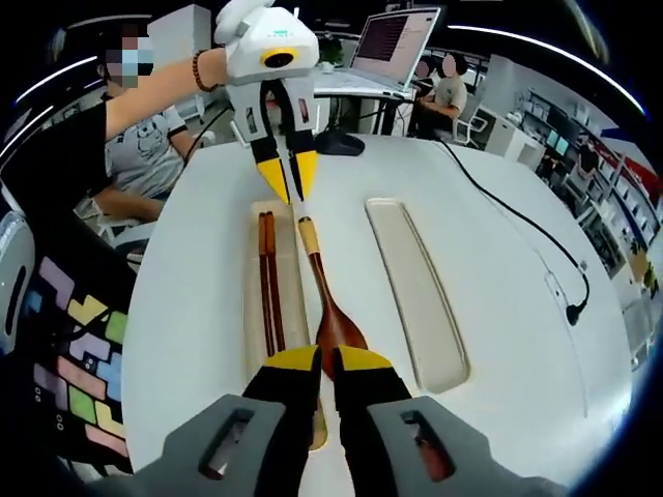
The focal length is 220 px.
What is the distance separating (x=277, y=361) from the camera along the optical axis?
0.278ft

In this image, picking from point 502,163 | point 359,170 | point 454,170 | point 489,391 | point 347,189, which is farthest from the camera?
point 502,163

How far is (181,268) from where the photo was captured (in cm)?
19.9

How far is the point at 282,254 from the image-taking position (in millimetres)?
220

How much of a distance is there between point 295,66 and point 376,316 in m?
0.232

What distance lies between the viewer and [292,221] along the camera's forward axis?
253mm

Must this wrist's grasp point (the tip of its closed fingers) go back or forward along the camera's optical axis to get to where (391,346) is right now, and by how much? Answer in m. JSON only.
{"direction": "forward", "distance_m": 0.040}

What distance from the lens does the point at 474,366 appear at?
151mm

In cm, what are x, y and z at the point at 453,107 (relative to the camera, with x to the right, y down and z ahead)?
(115.9, -131.6, 148.8)

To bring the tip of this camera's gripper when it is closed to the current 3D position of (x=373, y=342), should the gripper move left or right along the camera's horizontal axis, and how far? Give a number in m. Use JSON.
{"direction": "right", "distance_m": 0.026}

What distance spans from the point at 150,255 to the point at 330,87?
0.403 m

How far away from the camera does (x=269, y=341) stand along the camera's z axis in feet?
0.529

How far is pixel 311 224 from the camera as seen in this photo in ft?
0.804

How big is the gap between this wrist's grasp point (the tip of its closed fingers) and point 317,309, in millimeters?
62

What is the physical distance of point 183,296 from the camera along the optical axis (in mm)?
178

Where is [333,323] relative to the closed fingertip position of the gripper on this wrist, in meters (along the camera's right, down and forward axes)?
(-0.008, 0.007, 0.044)

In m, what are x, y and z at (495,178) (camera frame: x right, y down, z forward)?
(0.423, -0.176, 0.417)

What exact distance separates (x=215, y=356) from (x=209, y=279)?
0.080 m

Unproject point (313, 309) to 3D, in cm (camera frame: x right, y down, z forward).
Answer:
(-1.4, 5.4, 18.6)

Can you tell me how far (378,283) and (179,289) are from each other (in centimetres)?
20.2

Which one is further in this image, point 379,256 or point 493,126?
point 493,126

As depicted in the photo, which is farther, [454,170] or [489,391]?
[454,170]

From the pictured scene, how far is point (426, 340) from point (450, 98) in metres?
2.226

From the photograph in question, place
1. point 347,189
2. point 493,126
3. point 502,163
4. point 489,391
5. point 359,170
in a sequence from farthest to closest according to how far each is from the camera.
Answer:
point 493,126, point 502,163, point 359,170, point 347,189, point 489,391

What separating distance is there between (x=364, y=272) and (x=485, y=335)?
15.0cm

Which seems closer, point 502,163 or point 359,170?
point 359,170

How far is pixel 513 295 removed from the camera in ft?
0.665
